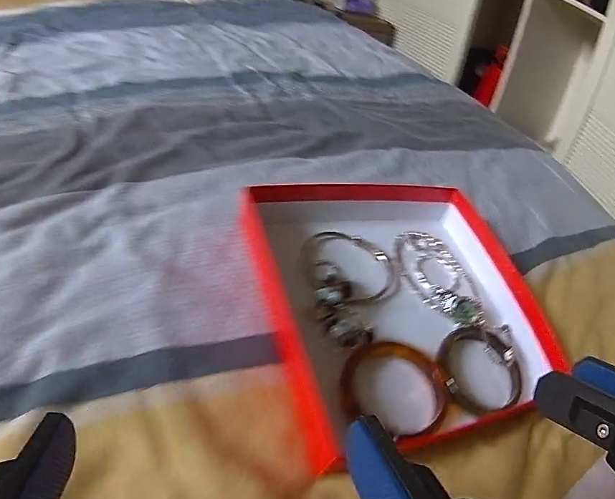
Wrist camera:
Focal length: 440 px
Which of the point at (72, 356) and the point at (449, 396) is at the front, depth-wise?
point at (72, 356)
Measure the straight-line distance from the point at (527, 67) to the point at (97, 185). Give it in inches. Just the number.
64.1
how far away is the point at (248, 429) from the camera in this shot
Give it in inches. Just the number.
8.9
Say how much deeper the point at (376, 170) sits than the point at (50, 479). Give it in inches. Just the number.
14.8
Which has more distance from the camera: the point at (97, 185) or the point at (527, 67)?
point at (527, 67)
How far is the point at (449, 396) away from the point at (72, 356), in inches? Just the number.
9.6
